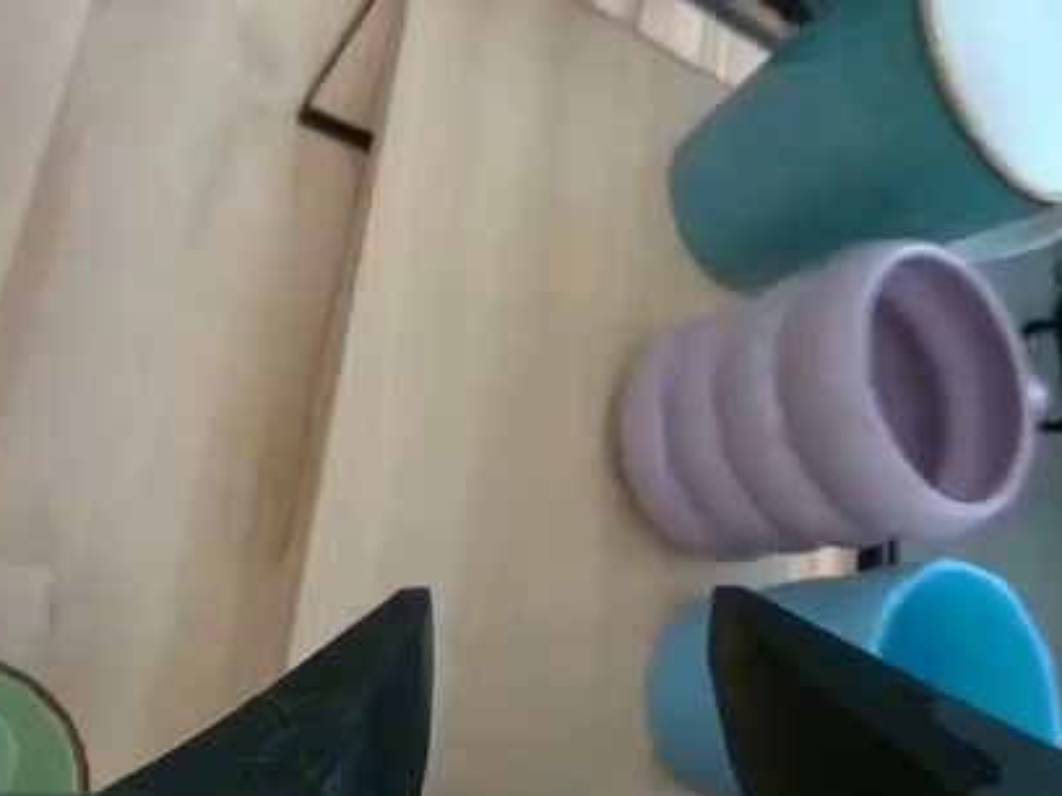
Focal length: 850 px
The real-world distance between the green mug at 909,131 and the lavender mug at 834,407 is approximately 9.5 centimetres.
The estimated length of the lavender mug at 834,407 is 12.3 centimetres.
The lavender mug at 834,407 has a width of 8.0 centimetres.
